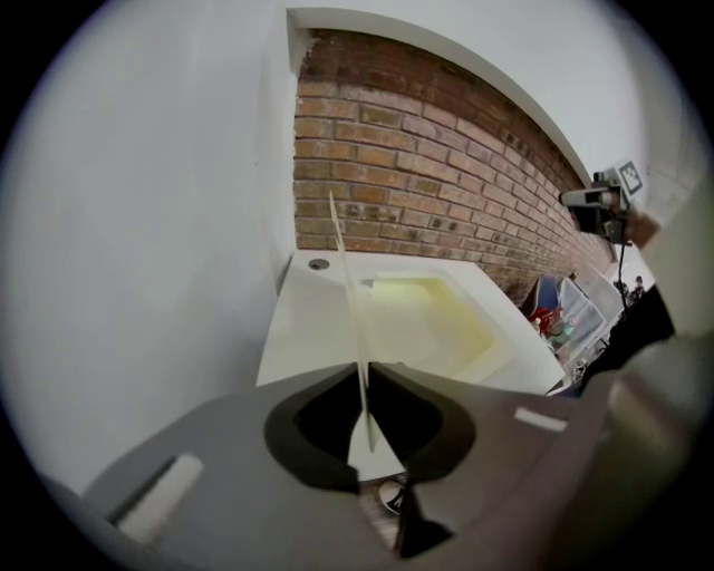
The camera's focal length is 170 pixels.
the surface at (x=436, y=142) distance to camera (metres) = 0.40
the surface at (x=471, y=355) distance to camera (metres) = 0.33
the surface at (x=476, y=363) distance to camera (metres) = 0.31
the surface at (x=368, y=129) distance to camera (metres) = 0.37
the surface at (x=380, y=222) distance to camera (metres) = 0.56
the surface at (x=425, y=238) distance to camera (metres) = 0.62
